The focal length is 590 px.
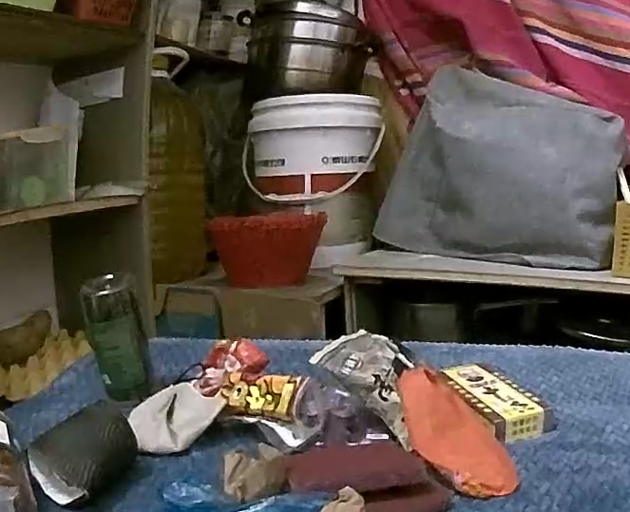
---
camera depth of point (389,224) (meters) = 1.237
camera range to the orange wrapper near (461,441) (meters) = 0.392
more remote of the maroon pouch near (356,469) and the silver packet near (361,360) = silver packet
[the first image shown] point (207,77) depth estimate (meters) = 1.370
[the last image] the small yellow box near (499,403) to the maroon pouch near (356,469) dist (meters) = 0.173
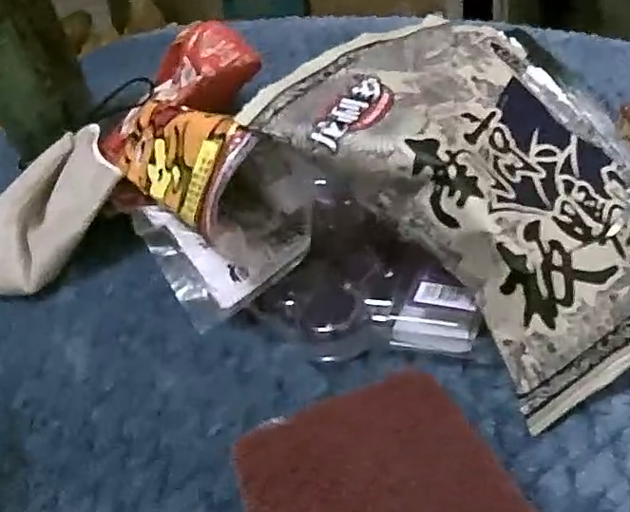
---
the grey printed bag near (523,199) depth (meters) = 0.135
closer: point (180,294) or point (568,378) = point (568,378)
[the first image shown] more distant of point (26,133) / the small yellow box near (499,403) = point (26,133)
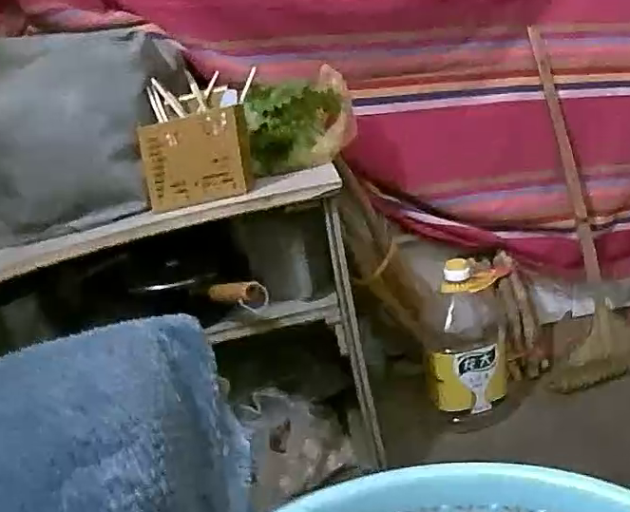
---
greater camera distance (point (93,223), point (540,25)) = point (540,25)
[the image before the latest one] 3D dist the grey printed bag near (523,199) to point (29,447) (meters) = 0.159
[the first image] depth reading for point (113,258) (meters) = 1.074
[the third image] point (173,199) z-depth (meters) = 0.863
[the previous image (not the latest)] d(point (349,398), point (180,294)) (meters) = 0.071
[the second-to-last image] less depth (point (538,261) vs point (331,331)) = point (538,261)
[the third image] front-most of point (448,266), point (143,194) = point (143,194)
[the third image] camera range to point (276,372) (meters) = 1.112
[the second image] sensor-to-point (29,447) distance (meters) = 0.161
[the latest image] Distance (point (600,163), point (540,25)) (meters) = 0.363
